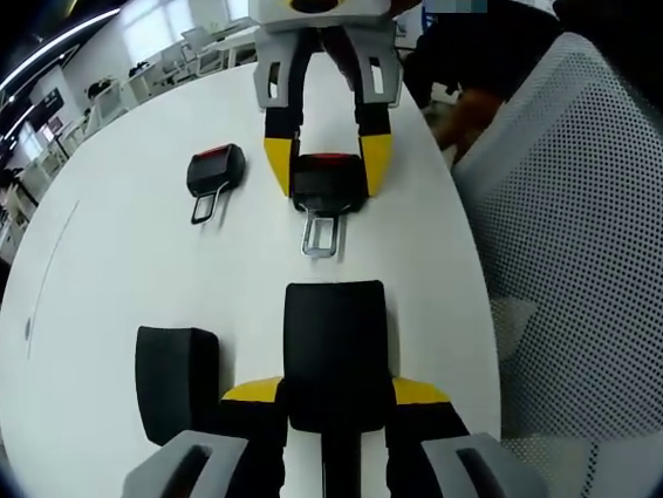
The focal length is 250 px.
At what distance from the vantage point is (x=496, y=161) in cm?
16.7

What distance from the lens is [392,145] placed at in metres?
0.224

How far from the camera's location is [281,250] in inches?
6.67

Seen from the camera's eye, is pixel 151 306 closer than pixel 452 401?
No

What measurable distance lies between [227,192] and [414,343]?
0.622 ft

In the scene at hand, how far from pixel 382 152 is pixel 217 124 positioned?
0.240 m

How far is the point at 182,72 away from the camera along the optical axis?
2460mm

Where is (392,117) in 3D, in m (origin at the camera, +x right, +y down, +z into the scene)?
(0.071, -0.154, 0.255)

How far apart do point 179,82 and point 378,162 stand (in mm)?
3996

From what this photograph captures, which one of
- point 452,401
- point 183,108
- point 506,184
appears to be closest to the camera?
point 452,401

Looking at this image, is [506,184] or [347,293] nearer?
[347,293]

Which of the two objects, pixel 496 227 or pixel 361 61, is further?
pixel 496 227

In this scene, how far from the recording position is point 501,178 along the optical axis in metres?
0.166

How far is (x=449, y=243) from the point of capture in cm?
16.5

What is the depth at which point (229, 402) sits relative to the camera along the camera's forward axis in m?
0.075

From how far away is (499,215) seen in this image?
172 mm

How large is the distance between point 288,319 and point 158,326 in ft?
0.359

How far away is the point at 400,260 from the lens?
0.526 ft

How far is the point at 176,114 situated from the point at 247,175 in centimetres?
29.4

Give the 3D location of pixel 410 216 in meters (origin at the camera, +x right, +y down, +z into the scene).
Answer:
(0.059, -0.025, 0.179)

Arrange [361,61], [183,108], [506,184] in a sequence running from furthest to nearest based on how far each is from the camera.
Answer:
[183,108]
[506,184]
[361,61]

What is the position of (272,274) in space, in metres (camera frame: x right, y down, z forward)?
(-0.039, 0.017, 0.160)

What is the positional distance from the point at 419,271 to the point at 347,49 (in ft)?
0.553
